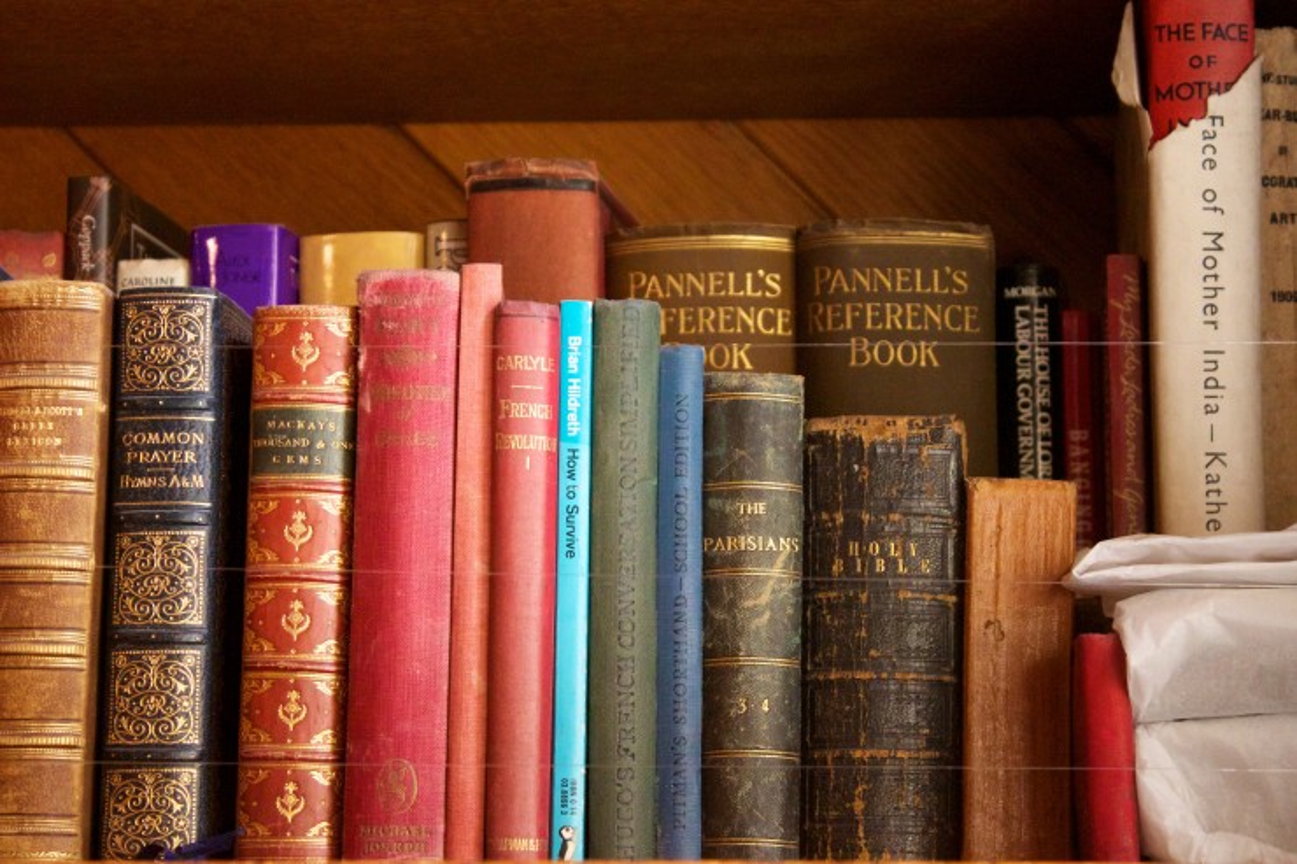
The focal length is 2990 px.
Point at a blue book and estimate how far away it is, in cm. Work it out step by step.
Pixel: (679, 605)
Edge pixels: (679, 346), (679, 857)
Size in pixels = 857 − 346 = 511 px
Real size ≈ 16.5 cm
Distance from the camera = focal length × real size / size in pixels = 2990 × 16.5 / 511 = 96.5 cm
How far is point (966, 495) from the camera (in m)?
0.989
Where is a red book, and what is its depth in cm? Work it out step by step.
Pixel: (472, 565)
Edge pixels: (461, 859), (477, 265)
Size in pixels = √((477 − 461)² + (859 − 265)²) = 594 px
Real size ≈ 19.0 cm
Distance from the camera = focal length × real size / size in pixels = 2990 × 19.0 / 594 = 95.6 cm
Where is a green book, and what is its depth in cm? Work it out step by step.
Pixel: (624, 584)
Edge pixels: (619, 857), (624, 300)
Size in pixels = √((624 − 619)² + (857 − 300)²) = 557 px
Real size ≈ 17.9 cm
Distance from the camera = focal length × real size / size in pixels = 2990 × 17.9 / 557 = 96.1 cm
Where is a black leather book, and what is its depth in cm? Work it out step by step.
Pixel: (176, 572)
Edge pixels: (160, 845), (186, 288)
Size in pixels = √((186 − 160)² + (845 − 288)²) = 558 px
Real size ≈ 17.9 cm
Distance from the camera = focal length × real size / size in pixels = 2990 × 17.9 / 558 = 95.9 cm
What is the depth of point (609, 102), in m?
1.173
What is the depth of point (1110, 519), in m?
1.043
